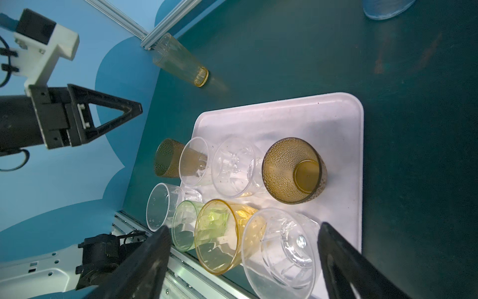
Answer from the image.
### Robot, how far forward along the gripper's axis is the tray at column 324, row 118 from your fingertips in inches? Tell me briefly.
Estimated 7.4 in.

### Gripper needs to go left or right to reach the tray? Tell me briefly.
Right.

